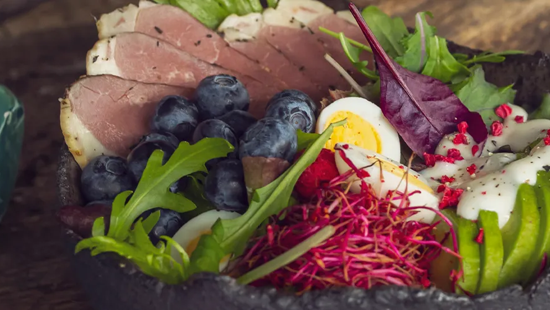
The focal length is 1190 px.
Prompt: What's the depth of the hard-boiled egg half at [388, 179] in this frame? A rough figure will do.
Response: 0.40 metres

Prompt: Estimate, in the real 3D scene, the distance from the hard-boiled egg half at [388, 179] to the avocado slice at [548, 222]. A rough figure will do.
Response: 0.05 metres

Prompt: What distance separates the avocado slice at [548, 222] from the camera? A rough figure will do.
Response: 0.38 metres

